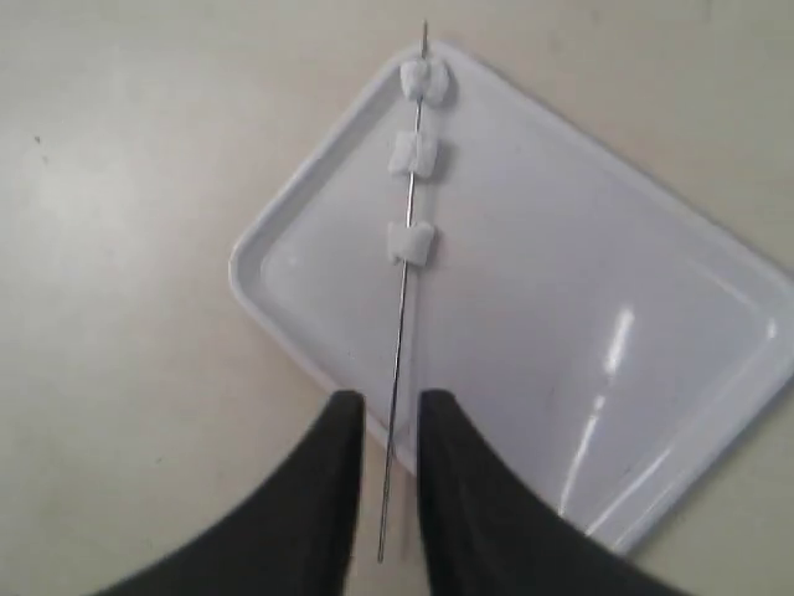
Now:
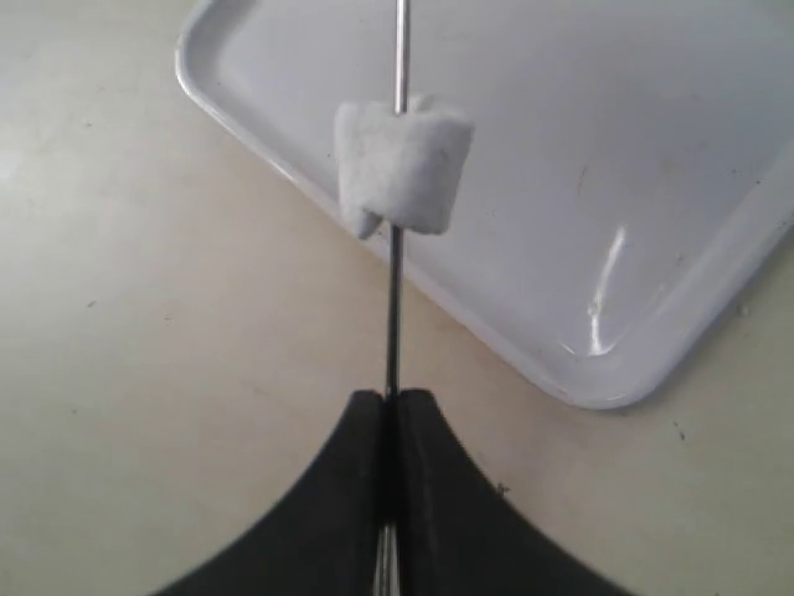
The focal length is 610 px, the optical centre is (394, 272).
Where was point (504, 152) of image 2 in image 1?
[489, 365]
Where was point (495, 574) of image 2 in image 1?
on the gripper
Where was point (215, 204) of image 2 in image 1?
[260, 390]
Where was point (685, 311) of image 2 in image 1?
[630, 516]
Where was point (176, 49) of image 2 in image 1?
[229, 263]
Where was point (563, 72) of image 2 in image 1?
[538, 302]
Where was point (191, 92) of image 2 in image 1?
[240, 298]
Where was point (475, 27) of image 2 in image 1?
[467, 258]
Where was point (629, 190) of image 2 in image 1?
[589, 407]
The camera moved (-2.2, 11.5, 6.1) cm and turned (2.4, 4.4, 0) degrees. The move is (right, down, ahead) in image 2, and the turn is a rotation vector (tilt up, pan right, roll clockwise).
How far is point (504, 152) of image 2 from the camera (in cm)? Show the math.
In image 1: (489, 365)
Lens distortion: small
Corrected for the turn = (489, 365) rotated by (-2.4, -4.4, 0) degrees = (442, 390)
Parallax in y = 390 - 152 = 238 px
Pixels from centre = 390 - 272 = 118 px
Depth = (focal length × move down - pixels from centre × move ahead) / parallax = (610 × 11.5 - 118 × 6.1) / 238 = (7015 - 719.8) / 238 = 6295.2 / 238 = 26.5 cm
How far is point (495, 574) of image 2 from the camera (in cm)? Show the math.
In image 1: it moves with the camera, so can't triangulate
Estimated depth ≈ 6.3 cm
